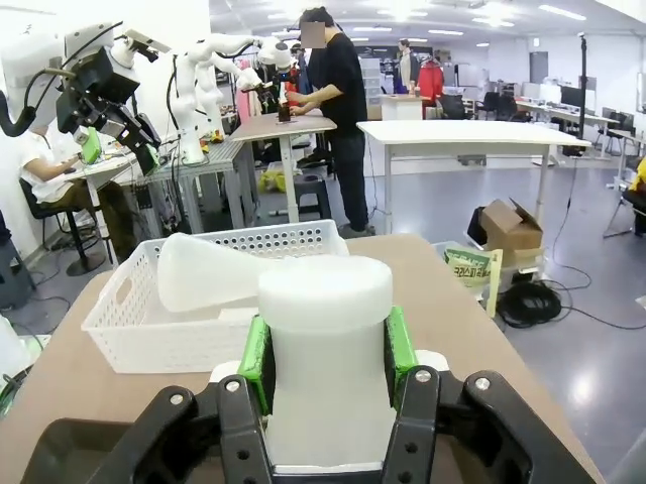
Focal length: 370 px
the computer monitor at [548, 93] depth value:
5.344 metres
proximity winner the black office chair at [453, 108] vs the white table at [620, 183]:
the white table
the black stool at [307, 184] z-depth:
2.563 metres
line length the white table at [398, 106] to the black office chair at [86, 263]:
4.327 metres
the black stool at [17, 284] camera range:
2.101 metres
